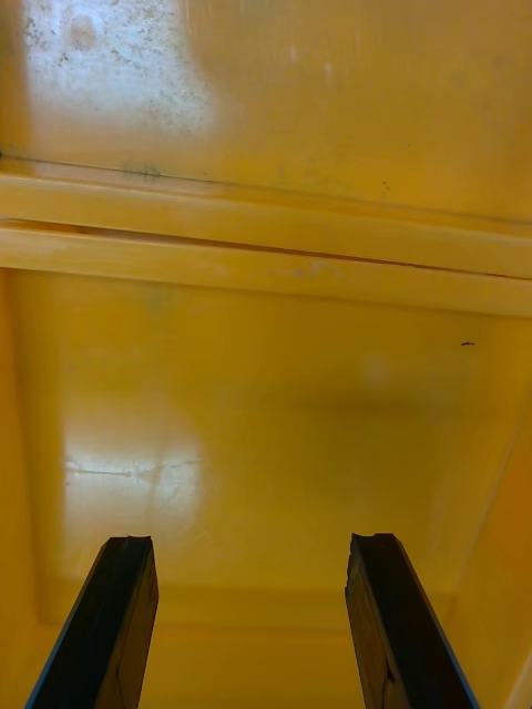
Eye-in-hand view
how much behind pixel (19, 213) is pixel (213, 641)
Roughly is fine. Say it as you would aloud. sixteen centimetres
What's the depth of pixel (215, 191) in this frame? Roughly is fine. Say it as you would aloud. twenty-one centimetres
Let me check the distance from pixel (19, 213) to pixel (426, 524). Roughly is fine. Say it as you would aloud. thirty centimetres
Say the depth of pixel (378, 75). Roughly is fine. Say it as you would aloud. twenty centimetres
what depth is pixel (284, 208) at
Roughly is fine. Say it as you would aloud. sixteen centimetres
depth from camera for pixel (426, 524)
Roughly is fine. Say it as you would aloud. twenty-nine centimetres
